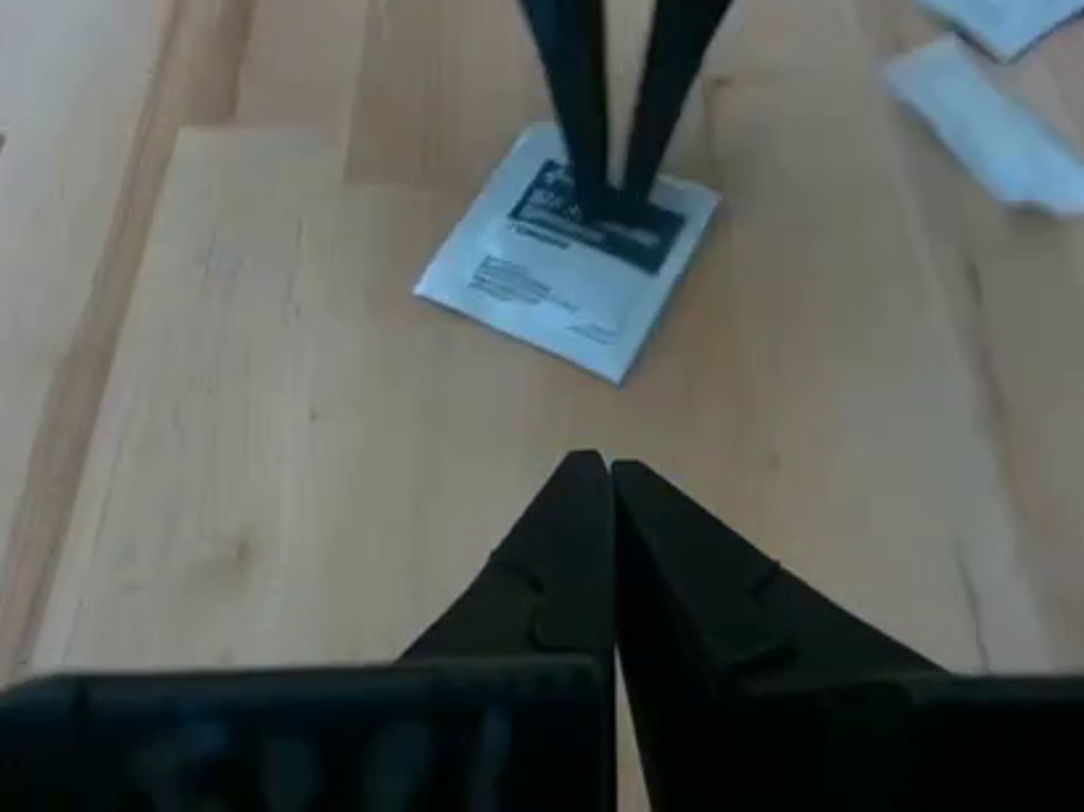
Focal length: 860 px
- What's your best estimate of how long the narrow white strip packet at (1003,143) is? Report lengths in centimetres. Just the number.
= 5.8
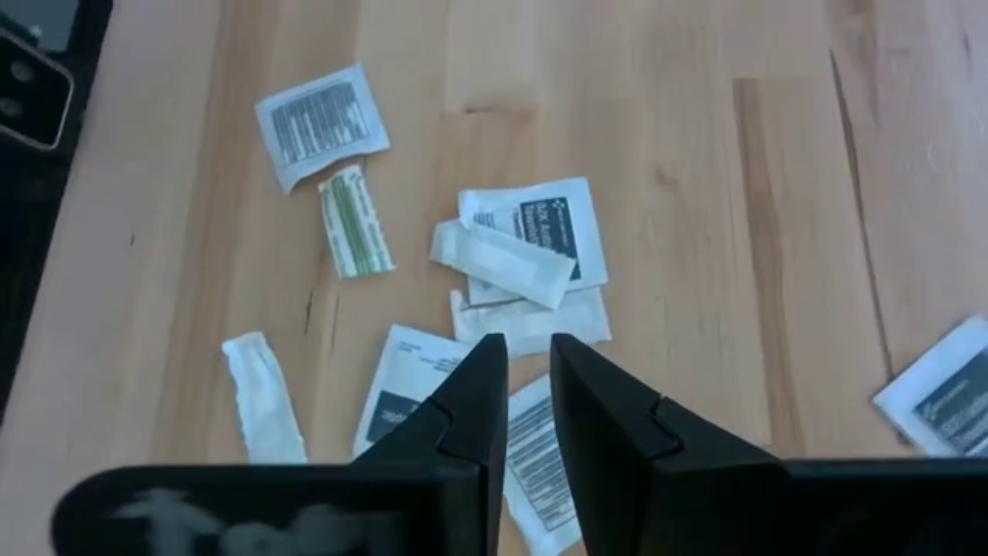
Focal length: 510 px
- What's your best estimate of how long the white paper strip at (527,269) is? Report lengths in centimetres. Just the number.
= 6.1
